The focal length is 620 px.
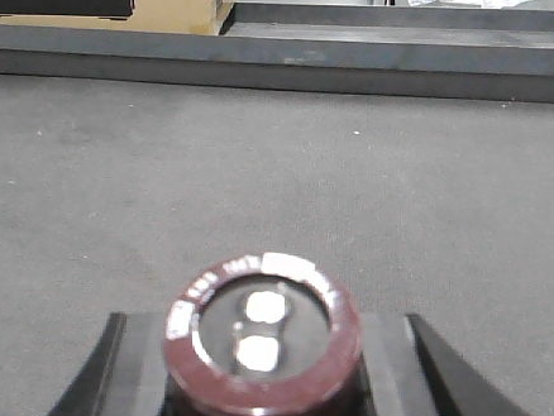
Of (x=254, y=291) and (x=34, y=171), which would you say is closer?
(x=254, y=291)

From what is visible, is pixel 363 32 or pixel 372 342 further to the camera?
pixel 363 32

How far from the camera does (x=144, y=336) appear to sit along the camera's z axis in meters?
0.106

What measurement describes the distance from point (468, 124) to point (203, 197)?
1.156 ft

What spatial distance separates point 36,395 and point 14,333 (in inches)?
2.79

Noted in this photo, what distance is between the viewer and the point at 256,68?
0.862 meters

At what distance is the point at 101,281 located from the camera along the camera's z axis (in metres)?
0.551

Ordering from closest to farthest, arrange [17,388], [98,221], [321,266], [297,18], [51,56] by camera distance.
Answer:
1. [17,388]
2. [321,266]
3. [98,221]
4. [51,56]
5. [297,18]

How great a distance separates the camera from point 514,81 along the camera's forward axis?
0.813 metres

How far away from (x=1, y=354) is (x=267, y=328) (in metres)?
0.446

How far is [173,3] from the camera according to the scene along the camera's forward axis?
0.869 metres

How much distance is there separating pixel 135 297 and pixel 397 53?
0.484m

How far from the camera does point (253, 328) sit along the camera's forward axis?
0.101 m

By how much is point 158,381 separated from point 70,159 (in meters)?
0.674

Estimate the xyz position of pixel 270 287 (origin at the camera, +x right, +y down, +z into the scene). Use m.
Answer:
(-0.001, 0.014, 0.107)

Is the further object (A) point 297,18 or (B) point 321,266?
(A) point 297,18

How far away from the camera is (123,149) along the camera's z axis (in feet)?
2.439

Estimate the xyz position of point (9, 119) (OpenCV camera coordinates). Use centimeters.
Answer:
(-35.2, -11.7, 81.5)

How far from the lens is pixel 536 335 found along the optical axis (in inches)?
19.52

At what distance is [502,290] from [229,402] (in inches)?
19.35

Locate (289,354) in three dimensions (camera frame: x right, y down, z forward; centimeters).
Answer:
(0.2, 2.3, 9.7)

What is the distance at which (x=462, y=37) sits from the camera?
101.8 centimetres

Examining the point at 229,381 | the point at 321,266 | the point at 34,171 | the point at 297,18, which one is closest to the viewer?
the point at 229,381
